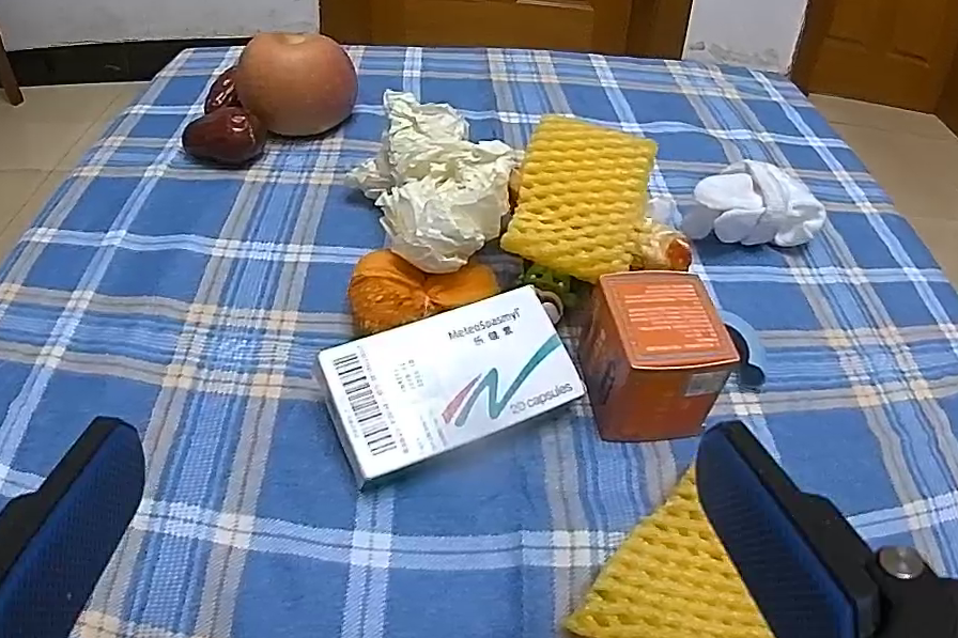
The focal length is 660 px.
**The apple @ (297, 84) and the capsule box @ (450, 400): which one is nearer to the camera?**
capsule box

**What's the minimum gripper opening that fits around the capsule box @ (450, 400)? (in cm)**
4.7

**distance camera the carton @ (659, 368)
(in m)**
0.208

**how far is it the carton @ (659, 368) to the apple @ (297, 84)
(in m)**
0.263

